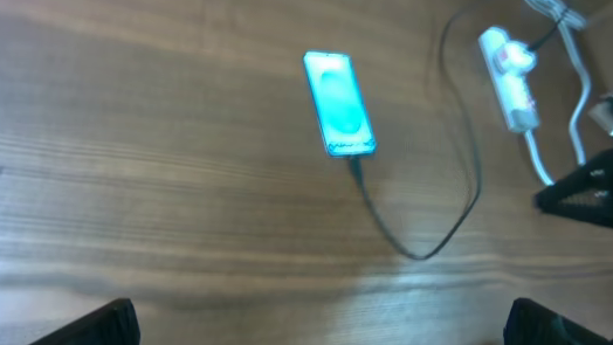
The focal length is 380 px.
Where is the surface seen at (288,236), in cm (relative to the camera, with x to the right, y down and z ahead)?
(-1.8, 6.7, 39.4)

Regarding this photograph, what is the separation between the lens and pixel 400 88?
1.824 ft

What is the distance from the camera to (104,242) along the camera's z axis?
32.3cm

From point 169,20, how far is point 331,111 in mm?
211

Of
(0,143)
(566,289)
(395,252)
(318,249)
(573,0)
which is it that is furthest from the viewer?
(573,0)

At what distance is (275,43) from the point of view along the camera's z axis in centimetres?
48.6

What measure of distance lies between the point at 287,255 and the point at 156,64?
0.789ft

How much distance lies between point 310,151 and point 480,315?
29.6 cm

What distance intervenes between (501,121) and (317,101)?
0.358 meters

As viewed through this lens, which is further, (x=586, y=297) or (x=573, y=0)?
(x=573, y=0)

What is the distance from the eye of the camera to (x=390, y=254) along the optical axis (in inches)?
17.24

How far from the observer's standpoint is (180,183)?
36.9 cm

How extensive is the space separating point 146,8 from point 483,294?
52.9 cm

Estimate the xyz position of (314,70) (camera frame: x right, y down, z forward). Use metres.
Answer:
(0.010, -0.130, 0.490)

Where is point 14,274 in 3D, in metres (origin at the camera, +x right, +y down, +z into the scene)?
(-0.219, 0.077, 0.291)

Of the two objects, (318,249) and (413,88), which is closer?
(318,249)

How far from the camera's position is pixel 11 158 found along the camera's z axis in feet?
1.047

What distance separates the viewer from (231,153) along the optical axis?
1.318 feet

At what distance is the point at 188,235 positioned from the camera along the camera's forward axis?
0.353m

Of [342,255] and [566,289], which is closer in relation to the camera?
[342,255]

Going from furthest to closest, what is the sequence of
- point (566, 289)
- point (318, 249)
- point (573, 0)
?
point (573, 0) > point (566, 289) > point (318, 249)

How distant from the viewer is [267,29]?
489mm

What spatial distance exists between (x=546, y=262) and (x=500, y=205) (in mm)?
115
